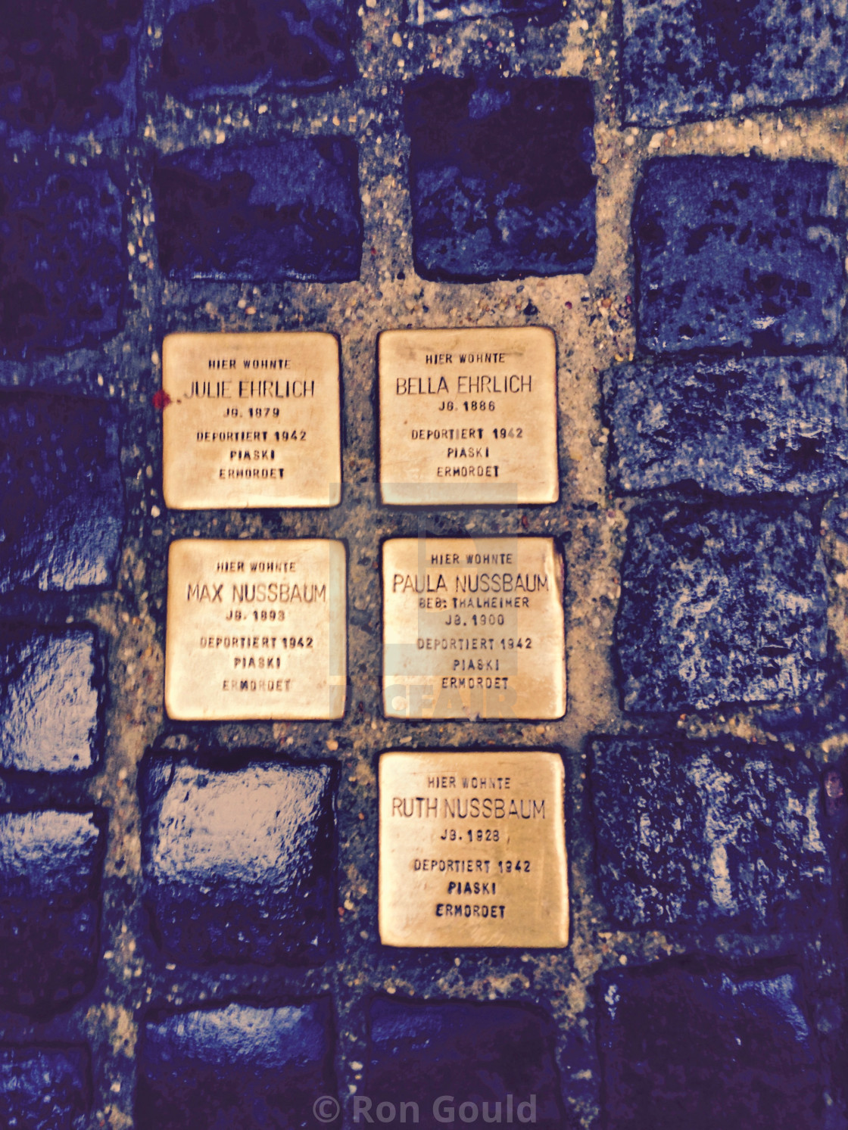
Query: Let me know the depth of the square paving stone at pixel [707, 833]. Report lengths in cm. Tell me briefly.
Result: Estimated at 37.1 centimeters.
Query: How far from the camera would you say the brass memorial plaque at pixel [472, 850] is? Report lengths in cm. Tell me briefly.
Result: 37.1 centimeters or so.
Query: From the camera, how far is the surface at [162, 899]? Report lengths in cm. Tell me briefly.
Result: 38.1 centimeters, roughly.
Query: For this image, determine the depth of the surface at [474, 928]. Report lengths in cm. Tell me briefly.
Result: Roughly 37.0 centimeters.
Query: Distance from the square paving stone at pixel [707, 833] to the brass memorial plaque at pixel [472, 850]? Report lengths in cm. Answer in a sentence.
Result: I get 11.7 centimeters.
Query: Find the depth of the surface at [805, 736]. Report lengths in cm. Tell me briefly.
Result: Around 37.8 centimeters.
